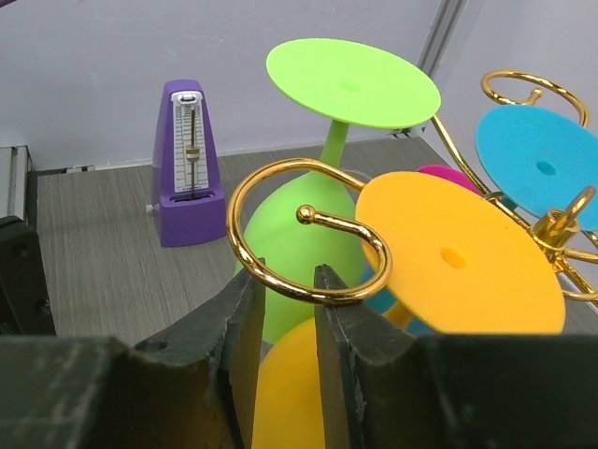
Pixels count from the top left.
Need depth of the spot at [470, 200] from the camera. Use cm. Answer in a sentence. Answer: The spot at [470, 200] lies at roughly 14.8 cm from the camera.
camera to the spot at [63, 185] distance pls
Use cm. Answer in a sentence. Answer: In this image, the depth of the spot at [63, 185] is roughly 58.1 cm.
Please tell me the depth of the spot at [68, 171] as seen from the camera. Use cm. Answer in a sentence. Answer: The range from the camera to the spot at [68, 171] is 62.5 cm.
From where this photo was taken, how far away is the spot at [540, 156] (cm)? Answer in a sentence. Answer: From where the picture was taken, the spot at [540, 156] is about 19.2 cm away.
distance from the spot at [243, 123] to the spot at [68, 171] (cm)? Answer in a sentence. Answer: In the real scene, the spot at [243, 123] and the spot at [68, 171] are separated by 30.5 cm, point to point.
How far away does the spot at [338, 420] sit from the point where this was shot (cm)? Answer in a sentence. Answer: The distance between the lens and the spot at [338, 420] is 7.5 cm.
